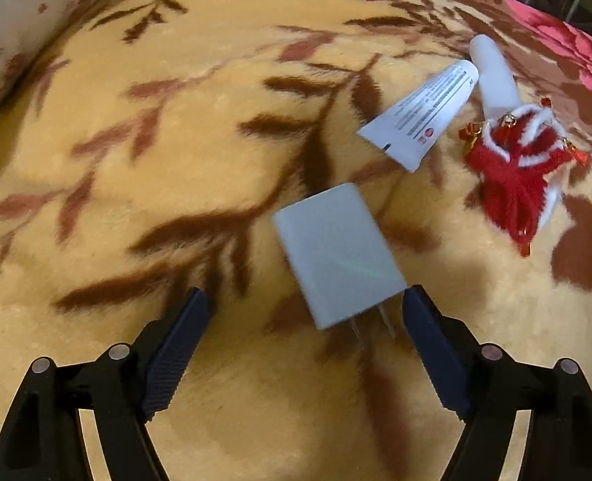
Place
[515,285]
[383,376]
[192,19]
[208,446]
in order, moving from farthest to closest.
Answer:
1. [192,19]
2. [515,285]
3. [383,376]
4. [208,446]

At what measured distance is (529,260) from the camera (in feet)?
0.45

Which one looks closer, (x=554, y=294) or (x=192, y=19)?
(x=554, y=294)

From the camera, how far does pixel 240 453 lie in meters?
0.09

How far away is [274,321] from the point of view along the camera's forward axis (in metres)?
0.12

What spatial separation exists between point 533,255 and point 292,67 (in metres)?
0.19

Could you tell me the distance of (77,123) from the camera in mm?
157

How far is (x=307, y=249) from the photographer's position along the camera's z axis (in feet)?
0.40

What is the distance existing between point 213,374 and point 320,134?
0.13 metres

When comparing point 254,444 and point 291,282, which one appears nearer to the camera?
point 254,444

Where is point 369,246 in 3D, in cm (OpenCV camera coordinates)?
(2.9, 0.3, 11.9)

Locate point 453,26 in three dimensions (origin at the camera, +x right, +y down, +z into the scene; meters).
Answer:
(0.165, -0.222, 0.228)

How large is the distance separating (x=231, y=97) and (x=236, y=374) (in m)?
0.15

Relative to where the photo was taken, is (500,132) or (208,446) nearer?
(208,446)

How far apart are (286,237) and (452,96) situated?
136 millimetres

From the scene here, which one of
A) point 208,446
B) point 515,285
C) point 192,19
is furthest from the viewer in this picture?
point 192,19

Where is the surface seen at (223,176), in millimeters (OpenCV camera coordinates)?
(-36, -31, 145)

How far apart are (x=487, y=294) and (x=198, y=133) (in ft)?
0.58

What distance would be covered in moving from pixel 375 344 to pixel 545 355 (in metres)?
0.10

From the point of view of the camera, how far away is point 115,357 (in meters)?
0.07

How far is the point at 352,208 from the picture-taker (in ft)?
0.41

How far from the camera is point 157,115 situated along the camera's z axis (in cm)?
15.7

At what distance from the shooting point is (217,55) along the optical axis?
0.597 feet
